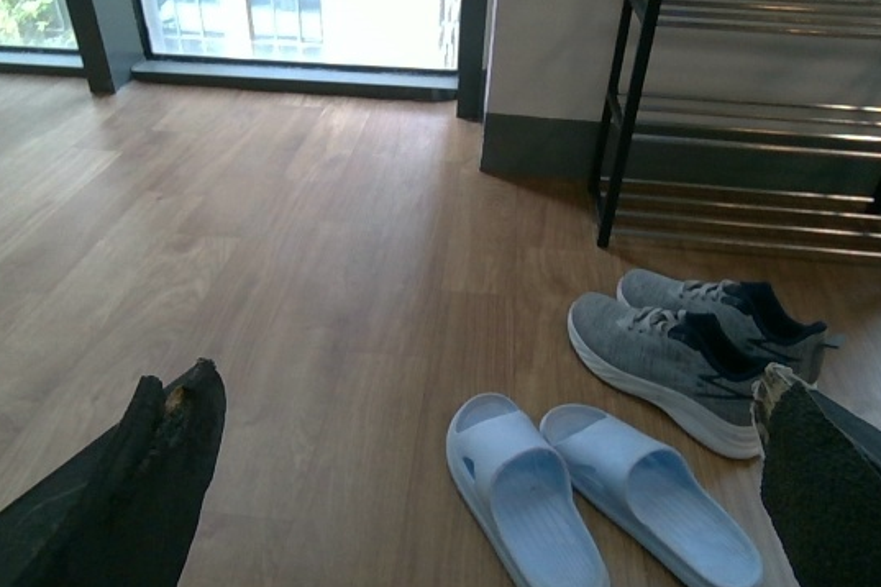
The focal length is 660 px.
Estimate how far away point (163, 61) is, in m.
1.60
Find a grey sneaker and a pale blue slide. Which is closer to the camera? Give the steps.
Grey sneaker: pixel (755, 322), depth ≈ 68.1 cm
Pale blue slide: pixel (634, 477), depth ≈ 61.3 cm
Compare the depths: 61.3 < 68.1
Closer to the camera: pale blue slide
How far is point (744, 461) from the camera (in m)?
0.66
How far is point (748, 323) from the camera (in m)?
0.68
